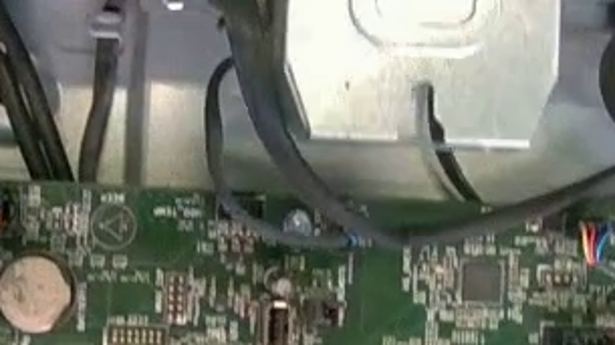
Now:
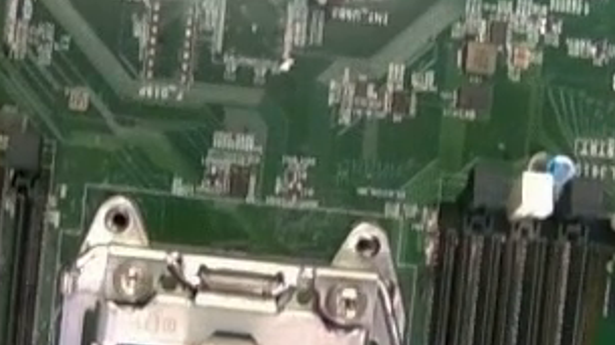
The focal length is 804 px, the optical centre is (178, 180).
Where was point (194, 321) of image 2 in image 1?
out of view
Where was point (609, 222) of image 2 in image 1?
out of view
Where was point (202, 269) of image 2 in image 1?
out of view
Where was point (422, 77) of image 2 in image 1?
out of view
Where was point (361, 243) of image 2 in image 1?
out of view
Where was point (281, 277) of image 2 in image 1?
out of view
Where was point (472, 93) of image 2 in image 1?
out of view
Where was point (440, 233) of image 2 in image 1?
out of view
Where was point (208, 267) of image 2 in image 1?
out of view
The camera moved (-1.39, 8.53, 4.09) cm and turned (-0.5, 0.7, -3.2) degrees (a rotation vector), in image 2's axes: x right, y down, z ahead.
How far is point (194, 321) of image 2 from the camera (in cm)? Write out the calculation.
In image 1: out of view, so can't triangulate
Depth ≈ 17.1 cm
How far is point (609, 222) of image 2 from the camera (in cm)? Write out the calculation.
In image 1: out of view, so can't triangulate
Depth ≈ 16.9 cm
